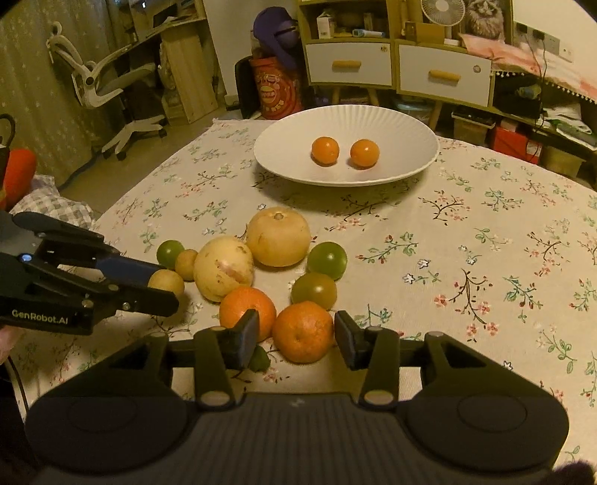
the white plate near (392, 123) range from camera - 32.6 centimetres
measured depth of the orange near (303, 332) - 14.6 centimetres
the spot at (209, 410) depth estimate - 5.1 centimetres
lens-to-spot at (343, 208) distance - 27.1 centimetres
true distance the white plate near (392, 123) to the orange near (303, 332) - 30.7 centimetres
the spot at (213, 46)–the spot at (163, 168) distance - 168.4 centimetres
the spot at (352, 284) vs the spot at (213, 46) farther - The spot at (213, 46)
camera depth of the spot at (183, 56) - 133.8 centimetres
